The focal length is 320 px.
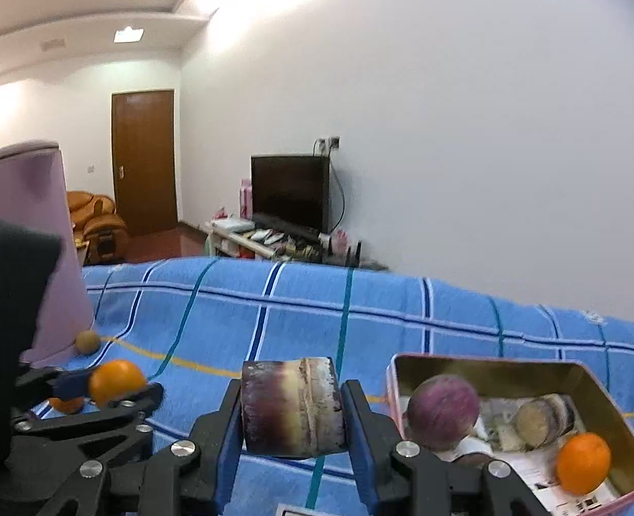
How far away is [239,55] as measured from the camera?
2.417 metres

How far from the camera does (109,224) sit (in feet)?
8.875

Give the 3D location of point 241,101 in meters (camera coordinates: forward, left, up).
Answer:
(2.489, 0.627, 1.408)

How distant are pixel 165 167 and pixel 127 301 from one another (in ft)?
14.077

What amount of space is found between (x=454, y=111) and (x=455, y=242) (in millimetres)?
584

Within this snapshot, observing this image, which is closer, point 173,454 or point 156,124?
point 173,454

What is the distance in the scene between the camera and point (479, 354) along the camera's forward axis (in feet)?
0.829

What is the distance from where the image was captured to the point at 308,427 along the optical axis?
0.286 ft

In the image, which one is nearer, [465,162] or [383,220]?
[465,162]

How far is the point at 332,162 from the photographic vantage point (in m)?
1.806

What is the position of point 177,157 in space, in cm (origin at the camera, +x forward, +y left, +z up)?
(400.9, 192.5, 148.7)

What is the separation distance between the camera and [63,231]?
24.5 cm

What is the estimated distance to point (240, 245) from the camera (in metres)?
2.130

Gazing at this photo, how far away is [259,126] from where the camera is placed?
2.337 meters

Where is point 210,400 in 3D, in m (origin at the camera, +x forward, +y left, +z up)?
(0.218, 0.083, -0.110)

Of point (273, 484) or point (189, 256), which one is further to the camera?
point (189, 256)

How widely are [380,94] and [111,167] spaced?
11.976ft

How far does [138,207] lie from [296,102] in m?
2.975

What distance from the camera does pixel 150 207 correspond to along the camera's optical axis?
12.856 ft

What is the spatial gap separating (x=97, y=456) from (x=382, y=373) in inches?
8.84

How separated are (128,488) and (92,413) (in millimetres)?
79

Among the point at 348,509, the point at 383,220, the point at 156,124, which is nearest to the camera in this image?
the point at 348,509

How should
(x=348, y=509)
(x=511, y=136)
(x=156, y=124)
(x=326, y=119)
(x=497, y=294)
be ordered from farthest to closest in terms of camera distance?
(x=156, y=124)
(x=326, y=119)
(x=497, y=294)
(x=511, y=136)
(x=348, y=509)
